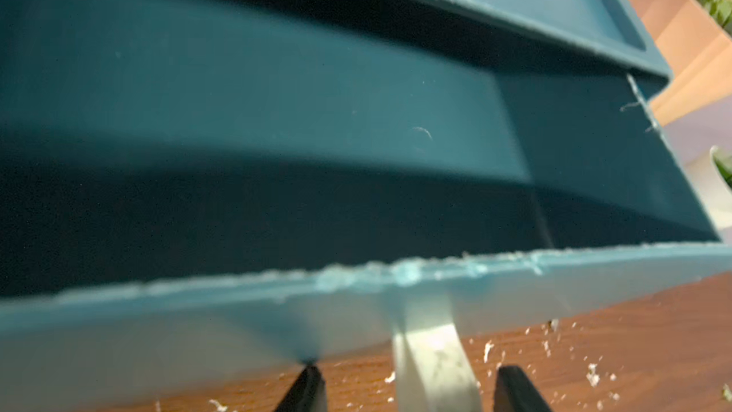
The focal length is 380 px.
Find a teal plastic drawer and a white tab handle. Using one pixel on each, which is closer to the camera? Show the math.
Teal plastic drawer: pixel (215, 149), depth ≈ 12.2 cm
White tab handle: pixel (432, 393), depth ≈ 8.0 cm
Comparison: 8.0 < 12.2
Answer: white tab handle
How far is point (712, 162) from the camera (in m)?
0.49
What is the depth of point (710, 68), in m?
0.42
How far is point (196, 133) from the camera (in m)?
0.12
